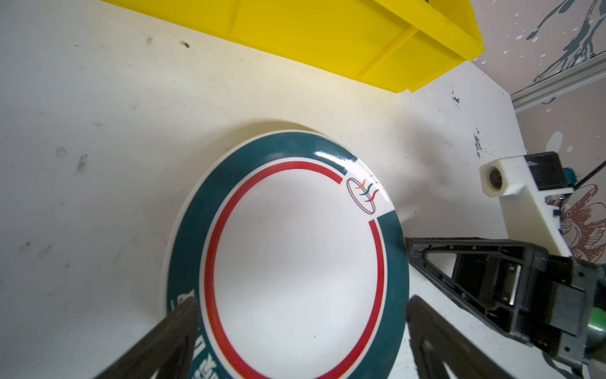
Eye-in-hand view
[INFO] the plate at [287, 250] lateral offset from jaws: 1.0 centimeters left.
[INFO] end effector to the plate axial: 6.8 centimeters.
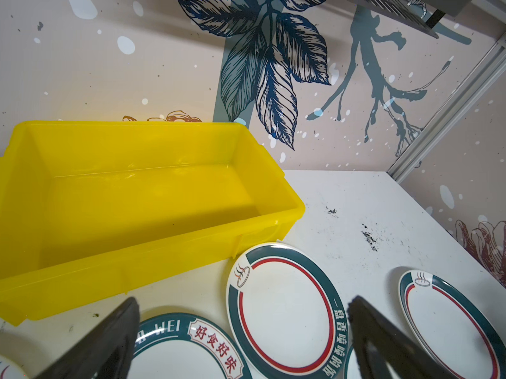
[INFO] the yellow bin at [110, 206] lateral offset from jaws: 21.3 centimeters left.
[INFO] end effector to the yellow bin axial: 23.9 centimeters.
